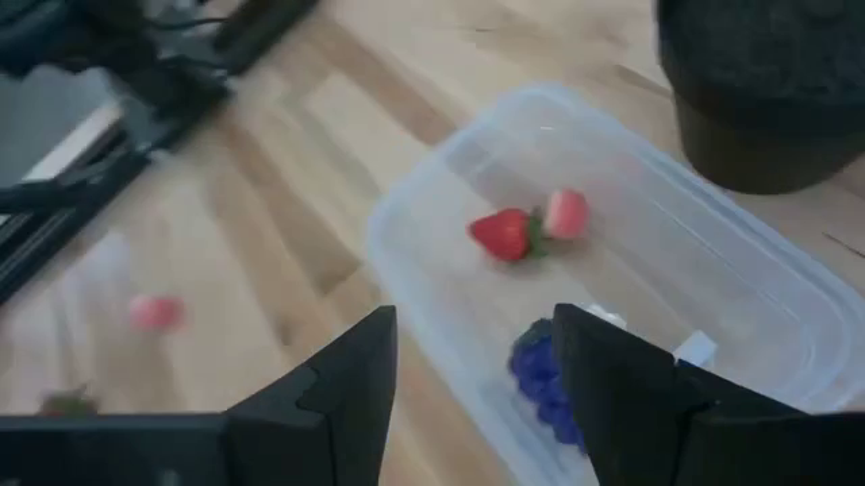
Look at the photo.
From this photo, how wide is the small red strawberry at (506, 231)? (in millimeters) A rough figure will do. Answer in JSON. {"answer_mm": 39}
